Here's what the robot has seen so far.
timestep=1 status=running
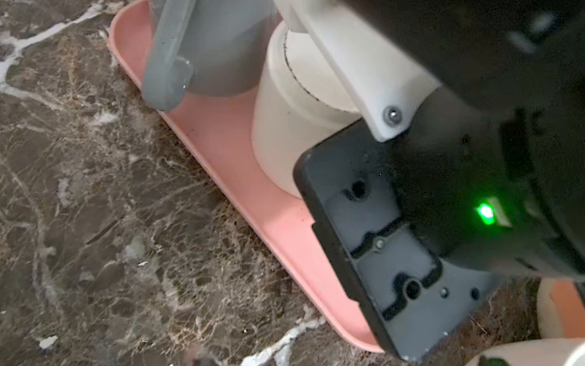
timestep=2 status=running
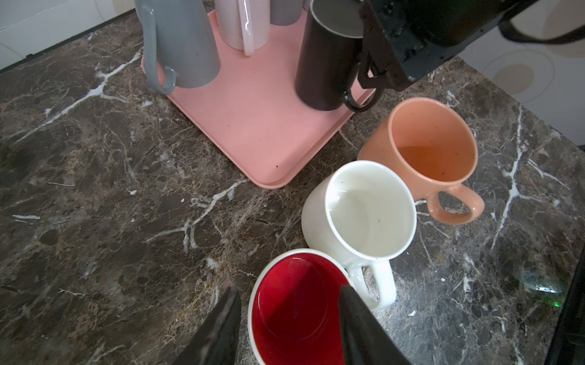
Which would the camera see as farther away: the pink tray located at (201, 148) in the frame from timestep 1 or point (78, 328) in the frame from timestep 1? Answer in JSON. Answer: {"estimate": "pink tray located at (201, 148) in the frame from timestep 1"}
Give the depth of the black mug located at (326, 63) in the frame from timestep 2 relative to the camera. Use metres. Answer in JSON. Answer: {"estimate_m": 0.23}
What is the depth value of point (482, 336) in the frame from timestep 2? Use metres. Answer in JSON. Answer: {"estimate_m": 0.23}
